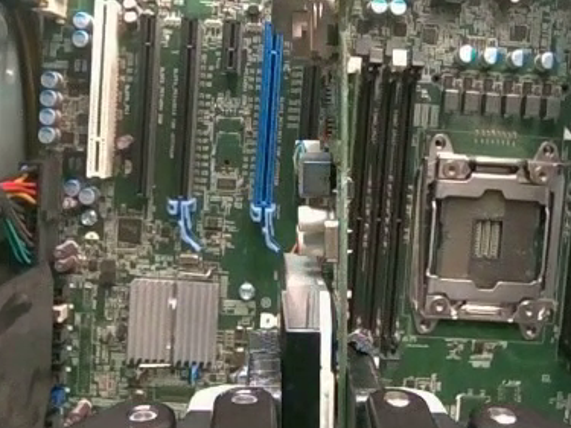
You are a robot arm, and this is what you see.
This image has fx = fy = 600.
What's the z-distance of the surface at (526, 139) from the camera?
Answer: 0.304 meters
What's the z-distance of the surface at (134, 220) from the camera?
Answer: 0.305 meters
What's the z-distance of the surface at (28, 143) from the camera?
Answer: 0.299 meters
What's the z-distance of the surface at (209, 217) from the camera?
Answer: 0.306 meters
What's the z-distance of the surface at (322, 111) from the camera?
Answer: 0.298 meters
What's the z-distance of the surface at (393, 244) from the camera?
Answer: 0.307 meters
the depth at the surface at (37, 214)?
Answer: 0.281 meters
